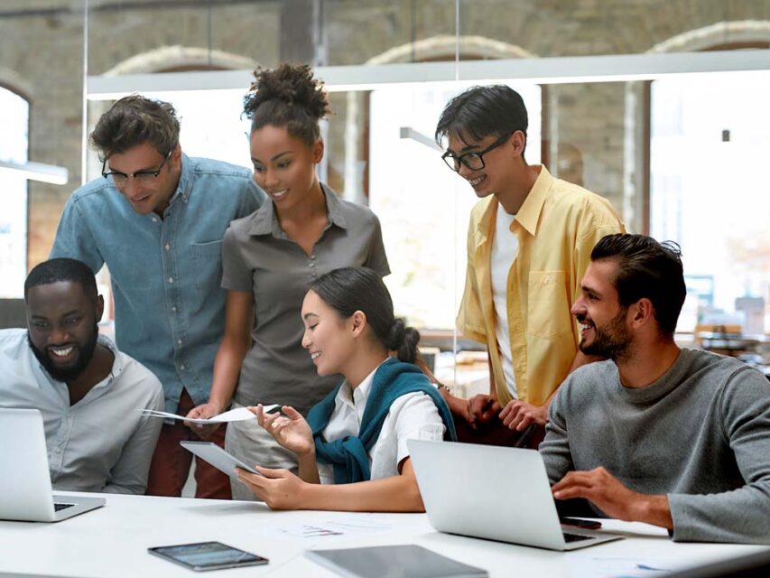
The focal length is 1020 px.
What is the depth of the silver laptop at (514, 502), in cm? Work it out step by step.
Opposite edges: (423, 507), (621, 537)
True size ≈ 35.4 cm
Size in the image = √((621 - 423)² + (537 - 507)²) = 200 px
Distance = focal length × true size / size in the image = 1020 × 35.4 / 200 = 180.5 cm
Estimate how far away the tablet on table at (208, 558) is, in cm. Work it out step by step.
Opposite edges: (148, 549), (268, 563)
True size ≈ 20.4 cm
Size in the image = √((268 - 148)² + (563 - 549)²) = 121 px
Distance = focal length × true size / size in the image = 1020 × 20.4 / 121 = 172.0 cm
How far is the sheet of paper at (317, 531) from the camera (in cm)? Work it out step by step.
Opposite edges: (264, 534), (390, 522)
True size ≈ 24.3 cm
Size in the image = √((390 - 264)² + (534 - 522)²) = 127 px
Distance = focal length × true size / size in the image = 1020 × 24.3 / 127 = 195.2 cm
